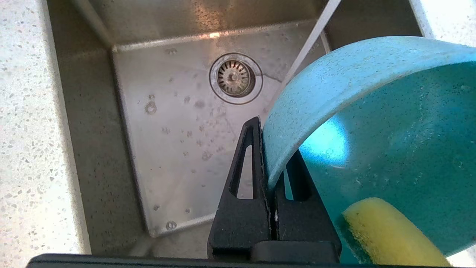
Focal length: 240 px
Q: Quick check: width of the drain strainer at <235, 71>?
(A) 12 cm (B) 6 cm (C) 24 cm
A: (A) 12 cm
